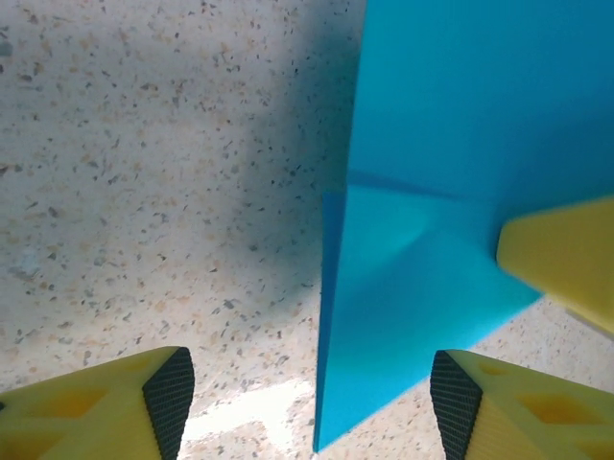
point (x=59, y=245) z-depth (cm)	12.7
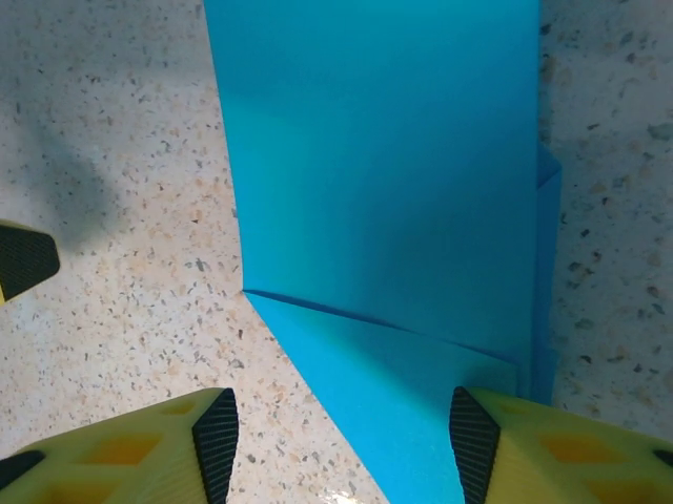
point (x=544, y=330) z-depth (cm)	9.6
